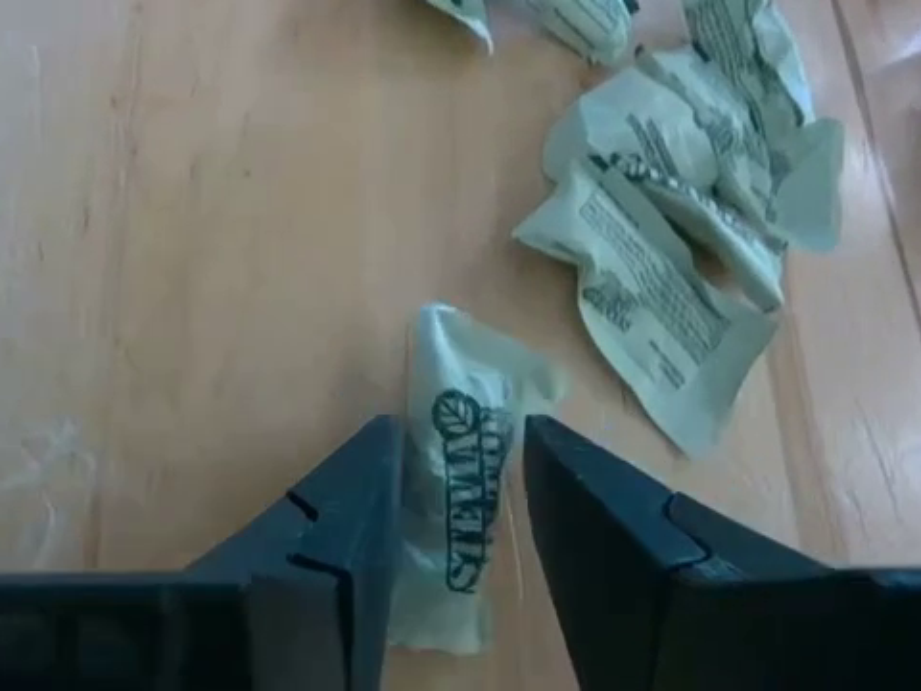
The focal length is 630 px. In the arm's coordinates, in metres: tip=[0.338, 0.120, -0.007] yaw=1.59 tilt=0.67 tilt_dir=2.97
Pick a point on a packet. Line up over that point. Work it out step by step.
Packet: at (482, 382)
Going straight down, the gripper lands at: (476, 448)
Offset right in the image ≈ -0.001 m
Offset up in the image ≈ 0.009 m
Image right, in the arm's axes = (cos(yaw), sin(yaw)) = (cos(1.59), sin(1.59)) = (-0.019, 1.000)
Image up, in the arm's axes = (-sin(yaw), cos(yaw)) = (-1.000, -0.019)
Move = offset right × image right + offset up × image up = -0.001 × (-0.019, 1.000) + 0.009 × (-1.000, -0.019) = (-0.009, -0.001) m
New position = tip + move = (0.338, 0.120) + (-0.009, -0.001) = (0.329, 0.119) m
Length of the move = √((-0.009)² + (-0.001)²) = 0.009 m
Lined up already (within 0.02 m)? 0.009 < 0.02, so yes
